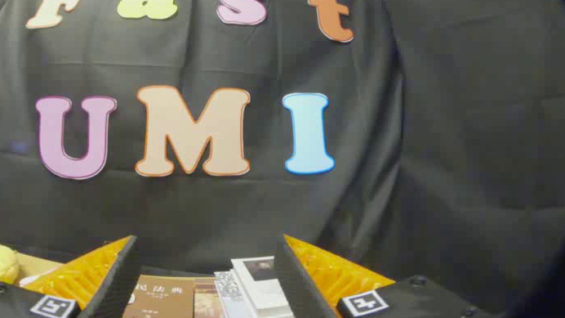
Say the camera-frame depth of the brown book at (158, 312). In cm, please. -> 42.4 centimeters
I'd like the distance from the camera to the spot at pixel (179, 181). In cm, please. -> 81.0 centimeters
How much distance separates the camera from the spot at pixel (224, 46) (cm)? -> 86.9 centimeters
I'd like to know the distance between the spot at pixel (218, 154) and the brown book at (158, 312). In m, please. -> 0.572 meters
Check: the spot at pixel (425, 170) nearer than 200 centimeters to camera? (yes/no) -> yes
